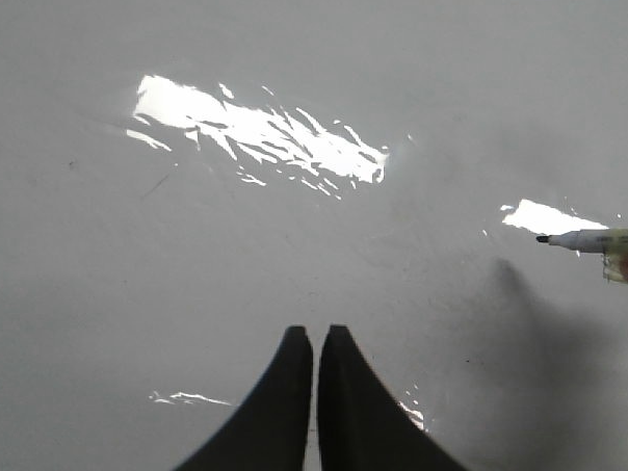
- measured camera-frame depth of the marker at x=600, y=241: 309 millimeters
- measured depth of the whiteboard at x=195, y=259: 248 millimeters
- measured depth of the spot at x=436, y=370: 311 millimeters
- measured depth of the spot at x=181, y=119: 255 millimeters
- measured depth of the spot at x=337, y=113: 302 millimeters
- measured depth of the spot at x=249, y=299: 259 millimeters
